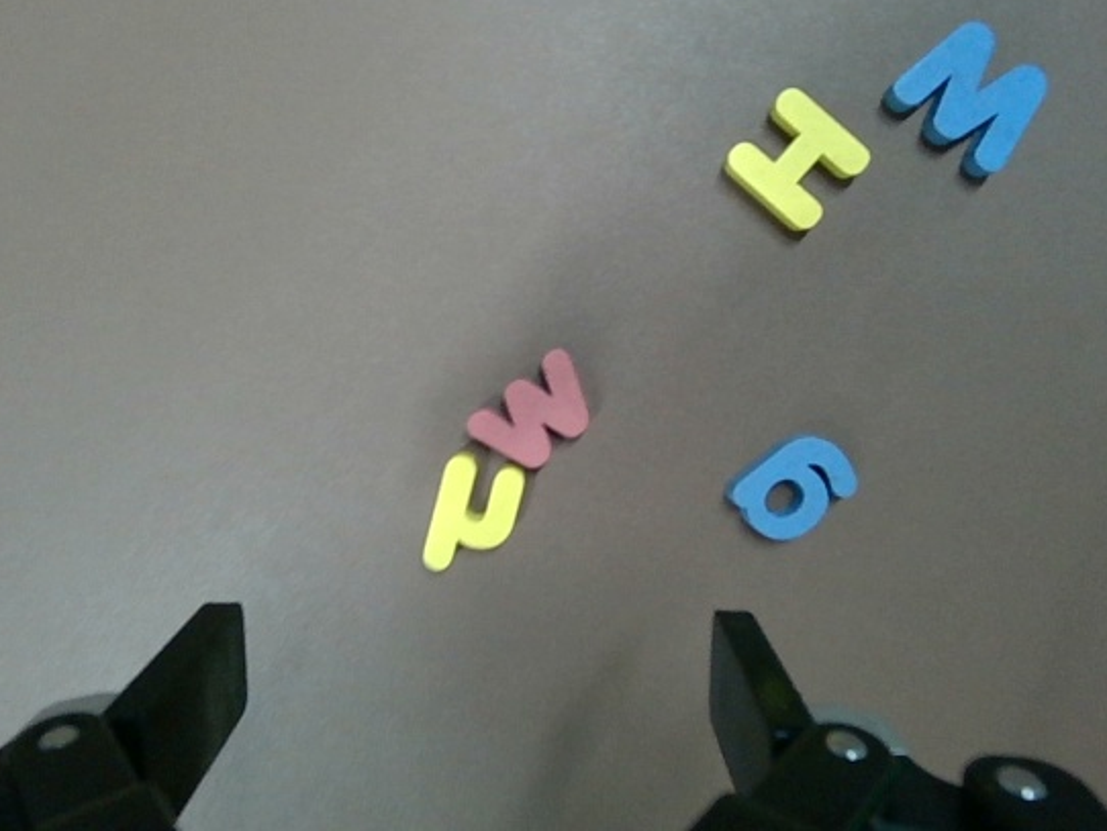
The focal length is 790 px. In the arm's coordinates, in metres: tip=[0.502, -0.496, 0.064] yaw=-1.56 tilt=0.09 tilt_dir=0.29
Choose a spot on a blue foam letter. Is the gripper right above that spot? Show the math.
Blue foam letter: at (997, 111)
Going straight down, the gripper lands at: (501, 558)
Gap right in the image ≈ 0.145 m
Gap up in the image ≈ 0.127 m
Image right, in the arm's axes = (cos(yaw), sin(yaw)) = (cos(-1.56), sin(-1.56)) = (0.011, -1.000)
Image up, in the arm's axes = (-sin(yaw), cos(yaw)) = (1.000, 0.011)
Move = gap right * image right + gap up * image up = 0.145 * (0.011, -1.000) + 0.127 * (1.000, 0.011) = (0.129, -0.144) m
Target = tip + move = (0.502, -0.496) + (0.129, -0.144) = (0.631, -0.640) m
Length of the move = sqrt(0.129^2 + (-0.144)^2) = 0.193 m
Lined up (within 0.02 m)? 0.193 >= 0.02, so no
